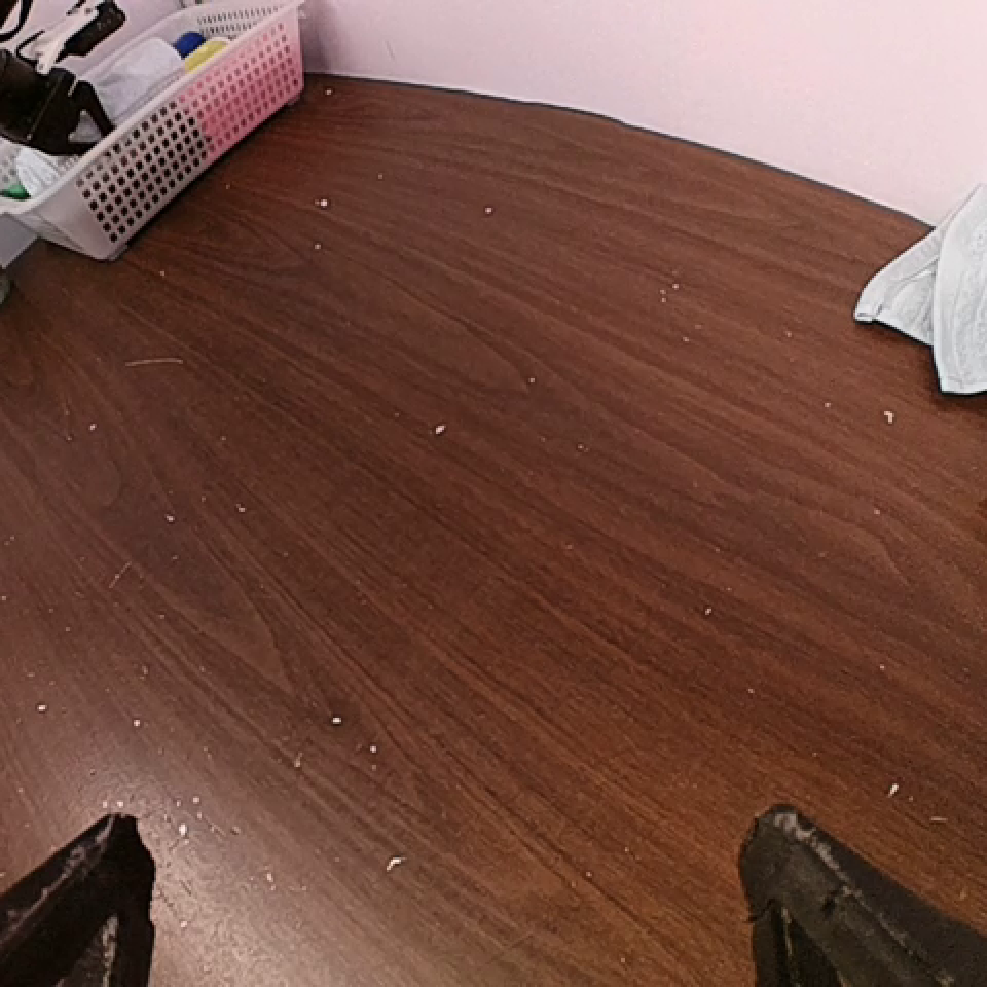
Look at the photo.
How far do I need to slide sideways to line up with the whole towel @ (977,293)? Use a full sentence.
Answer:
Measured sideways from the fingers, the position of the whole towel @ (977,293) is 10.7 inches right.
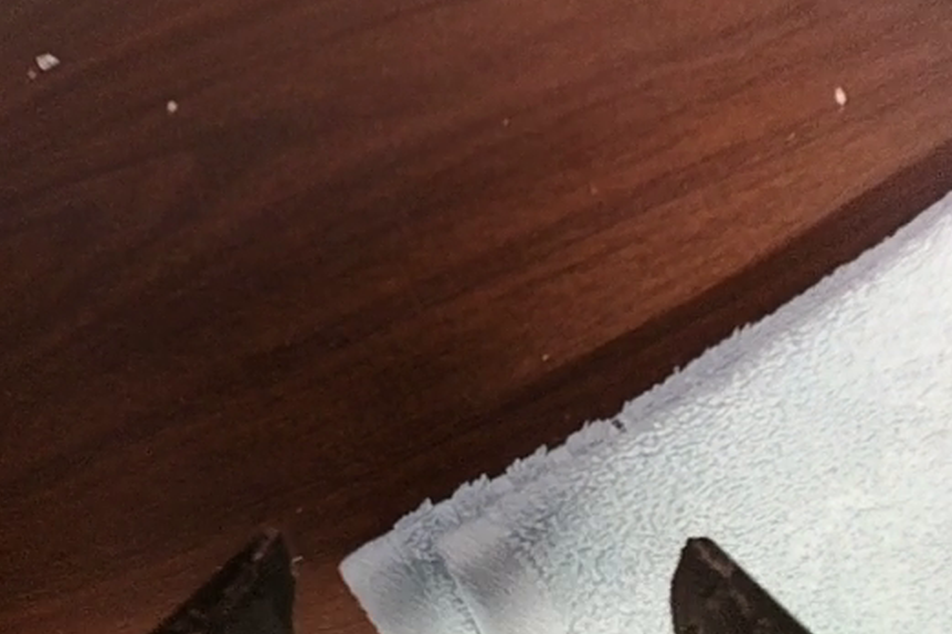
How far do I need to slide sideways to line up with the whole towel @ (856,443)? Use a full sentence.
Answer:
Measured sideways from the fingers, the position of the whole towel @ (856,443) is 3.7 inches right.
